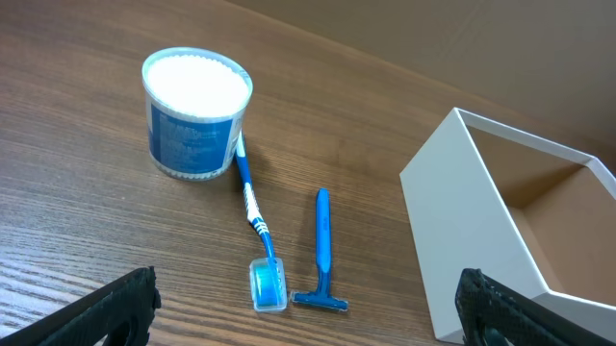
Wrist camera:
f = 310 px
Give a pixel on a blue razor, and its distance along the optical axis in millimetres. (x=322, y=252), 255 mm
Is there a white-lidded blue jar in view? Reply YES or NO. YES
